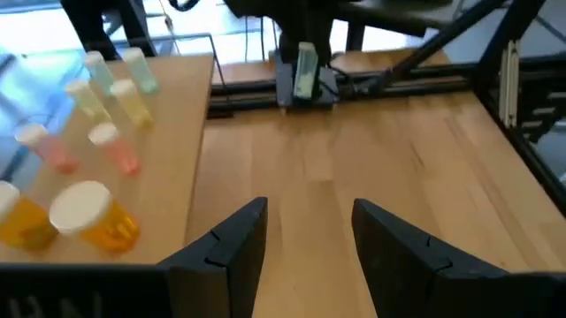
How far does the camera sit from the surface at 255,242? Answer in a sentence.
From where the picture was taken, the surface at 255,242 is about 80 mm away.
how far away is the surface at 72,88 from the camera in this shot
Answer in a sentence.
The surface at 72,88 appears at a camera distance of 340 mm.
Which object has the greater depth, the surface at 431,88 or the surface at 38,13? Answer in a sentence.
Of the surface at 431,88 and the surface at 38,13, the more remote from the camera is the surface at 38,13.
Camera-to-surface at 180,202 range? Answer in a sentence.
In this image, the depth of the surface at 180,202 is roughly 309 mm.
Judging by depth only, is the surface at 224,149 nearer to the viewer than the surface at 301,264? True or false?
false
